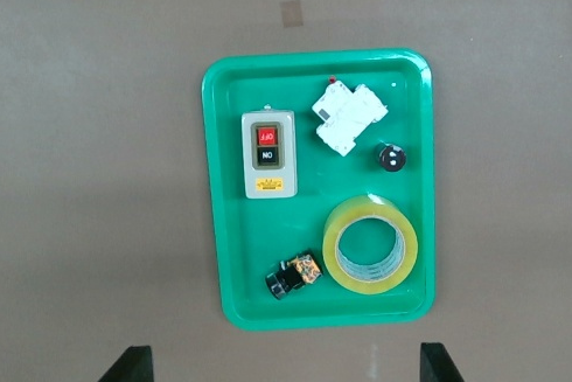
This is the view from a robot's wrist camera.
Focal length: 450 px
Horizontal alignment with the tape at column 375, row 278 requires moving which way, left or right? Answer: right
What's the along-axis gap between the gripper tips and the green tray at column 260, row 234? Answer in millimeters. No need to be exact. Answer: about 407 millimeters
depth of the tape at column 375, row 278
Answer in millimeters. No need to be exact. Answer: about 542 millimeters
